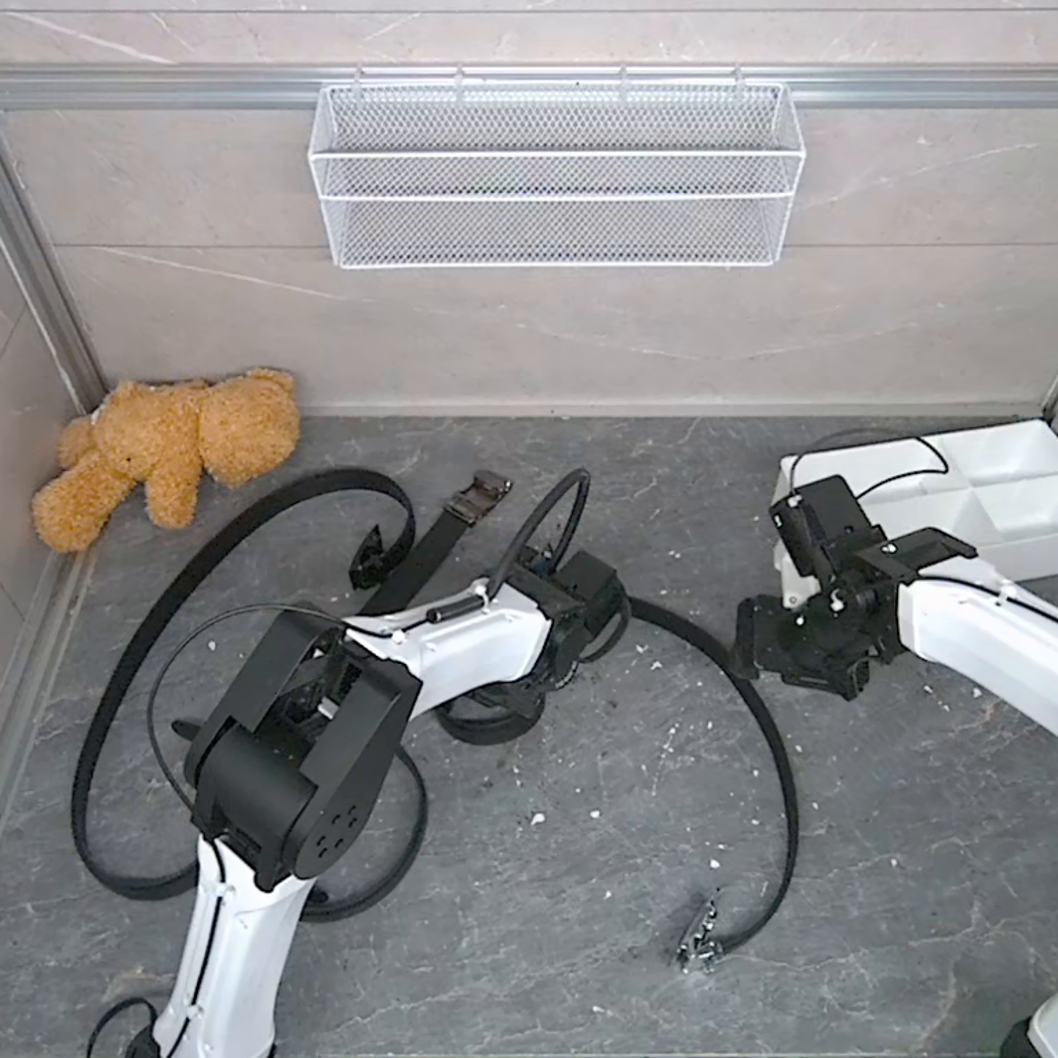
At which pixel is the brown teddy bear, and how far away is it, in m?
(232, 429), 1.081 m
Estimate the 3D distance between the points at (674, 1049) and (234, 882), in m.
0.420
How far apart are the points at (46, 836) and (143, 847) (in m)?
0.088
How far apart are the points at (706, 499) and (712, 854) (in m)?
0.411
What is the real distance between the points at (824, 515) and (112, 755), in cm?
69.1
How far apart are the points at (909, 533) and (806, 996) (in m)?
0.398
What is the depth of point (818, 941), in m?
0.846
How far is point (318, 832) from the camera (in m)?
0.532
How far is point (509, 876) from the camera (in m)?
0.878
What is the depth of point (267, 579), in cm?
108.0
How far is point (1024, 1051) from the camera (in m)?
0.671
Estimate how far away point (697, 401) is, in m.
1.267
